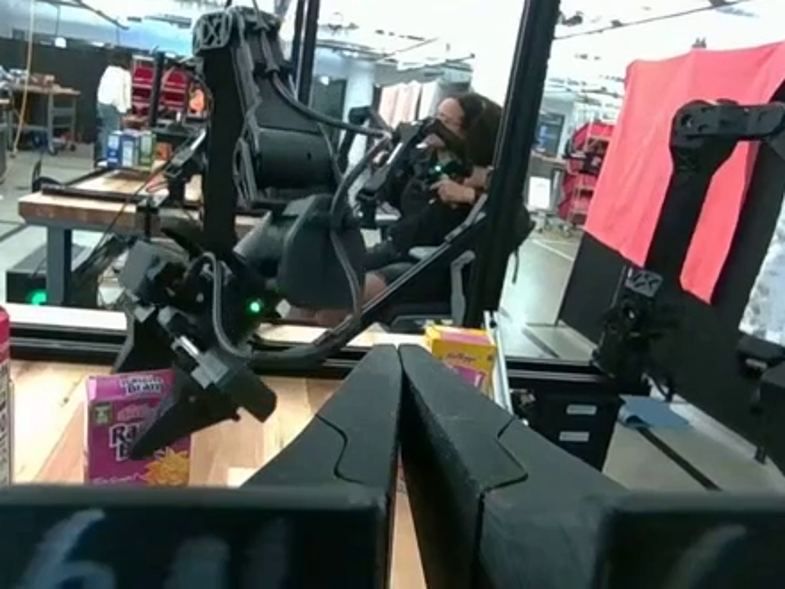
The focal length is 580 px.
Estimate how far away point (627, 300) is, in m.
0.850
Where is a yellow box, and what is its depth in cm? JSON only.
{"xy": [462, 348], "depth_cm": 62.2}
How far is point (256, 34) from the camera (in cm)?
52.5
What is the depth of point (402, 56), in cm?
473.5
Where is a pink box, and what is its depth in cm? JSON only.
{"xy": [125, 395], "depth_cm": 41.3}
